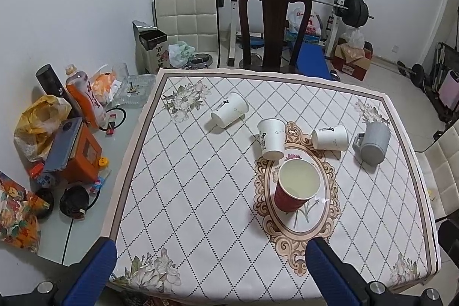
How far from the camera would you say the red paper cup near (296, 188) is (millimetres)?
406 millimetres
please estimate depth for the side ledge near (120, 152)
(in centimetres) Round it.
61 centimetres
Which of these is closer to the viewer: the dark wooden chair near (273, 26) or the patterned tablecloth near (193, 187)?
The patterned tablecloth
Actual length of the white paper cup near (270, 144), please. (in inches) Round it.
4 inches
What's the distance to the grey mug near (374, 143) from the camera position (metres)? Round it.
0.49 metres
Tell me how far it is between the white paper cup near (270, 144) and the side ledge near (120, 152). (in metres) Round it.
0.40 metres
